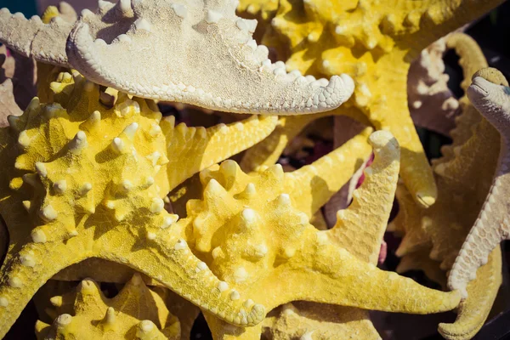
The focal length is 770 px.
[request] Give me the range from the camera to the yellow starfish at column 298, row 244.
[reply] 11.5 inches.
